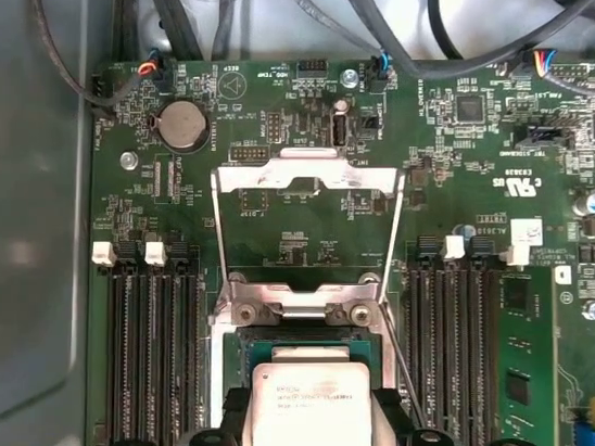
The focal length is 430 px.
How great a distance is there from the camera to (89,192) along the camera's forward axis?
0.18m

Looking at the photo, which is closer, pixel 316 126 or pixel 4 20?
pixel 4 20

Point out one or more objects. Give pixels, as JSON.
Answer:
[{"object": "opened cpu cover", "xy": [307, 178]}]

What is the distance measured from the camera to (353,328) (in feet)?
0.55

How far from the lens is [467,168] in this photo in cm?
18.5

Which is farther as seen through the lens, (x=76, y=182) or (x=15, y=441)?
(x=76, y=182)

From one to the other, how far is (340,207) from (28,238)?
0.12m

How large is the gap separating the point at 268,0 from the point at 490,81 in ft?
0.35

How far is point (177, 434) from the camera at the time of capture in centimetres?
17.1

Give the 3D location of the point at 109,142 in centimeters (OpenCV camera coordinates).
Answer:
(-8.1, -3.5, 18.4)

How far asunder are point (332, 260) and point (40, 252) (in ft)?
0.36

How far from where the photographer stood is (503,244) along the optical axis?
18.2 cm

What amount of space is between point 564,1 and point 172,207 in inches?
7.21

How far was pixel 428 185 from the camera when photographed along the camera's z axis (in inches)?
7.26

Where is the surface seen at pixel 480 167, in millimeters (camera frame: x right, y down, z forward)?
(78, -23, 185)

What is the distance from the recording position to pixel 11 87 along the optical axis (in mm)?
134

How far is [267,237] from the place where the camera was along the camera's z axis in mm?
181

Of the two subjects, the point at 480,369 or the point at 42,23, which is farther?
the point at 480,369
